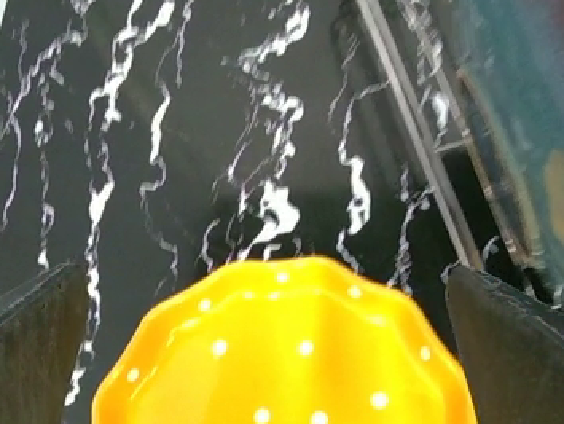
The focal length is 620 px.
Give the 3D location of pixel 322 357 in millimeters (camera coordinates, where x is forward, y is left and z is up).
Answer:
(329, -21, -77)

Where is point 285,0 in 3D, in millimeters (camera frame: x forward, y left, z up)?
(471, -3, 161)

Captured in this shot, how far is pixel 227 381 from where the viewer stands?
1.091 feet

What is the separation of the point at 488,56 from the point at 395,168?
169 mm

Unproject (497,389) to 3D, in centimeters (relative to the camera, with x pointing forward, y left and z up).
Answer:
(11.9, -4.1, -3.4)

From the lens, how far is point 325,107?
432 mm

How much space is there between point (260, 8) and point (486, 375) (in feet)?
1.310

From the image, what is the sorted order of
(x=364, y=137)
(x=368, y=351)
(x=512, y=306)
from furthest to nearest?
(x=364, y=137), (x=368, y=351), (x=512, y=306)

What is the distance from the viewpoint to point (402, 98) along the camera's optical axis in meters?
0.426

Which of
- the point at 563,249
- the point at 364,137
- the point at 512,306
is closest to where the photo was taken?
the point at 512,306

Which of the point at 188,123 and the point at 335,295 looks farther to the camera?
the point at 188,123

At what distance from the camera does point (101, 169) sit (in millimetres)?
440

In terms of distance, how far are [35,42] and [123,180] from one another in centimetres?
15.4

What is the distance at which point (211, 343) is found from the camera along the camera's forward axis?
34.2cm

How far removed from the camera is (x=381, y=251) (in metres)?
0.389

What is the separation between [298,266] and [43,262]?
0.187m

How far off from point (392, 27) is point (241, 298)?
232mm

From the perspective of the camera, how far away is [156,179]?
43.0cm

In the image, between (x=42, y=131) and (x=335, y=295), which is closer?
(x=335, y=295)

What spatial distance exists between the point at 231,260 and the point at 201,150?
85mm

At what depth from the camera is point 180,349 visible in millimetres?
343

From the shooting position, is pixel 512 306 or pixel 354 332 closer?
pixel 512 306

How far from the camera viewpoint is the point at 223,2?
0.479 m
